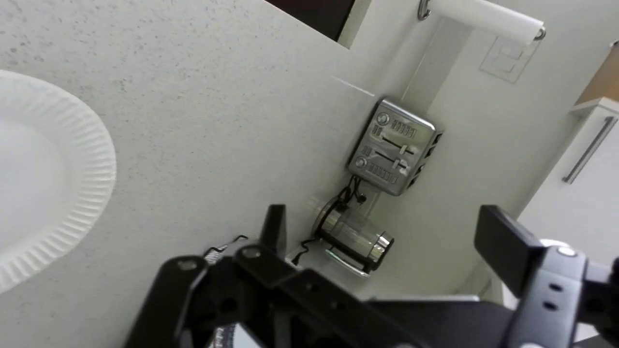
Depth-wise, of the spot at pixel [411, 159] and the spot at pixel [356, 90], the nearer is the spot at pixel [356, 90].
As the crow flies, the spot at pixel [257, 105] to the spot at pixel [356, 90] is 381 millimeters.
The direct distance between the spot at pixel [411, 159] and the spot at pixel [313, 257] works out to 431 millimeters.
Between the spot at pixel [313, 257] and the spot at pixel [257, 105], the one lying at greater depth is the spot at pixel [313, 257].
The spot at pixel [221, 312] appears at a camera distance of 115 millimeters.
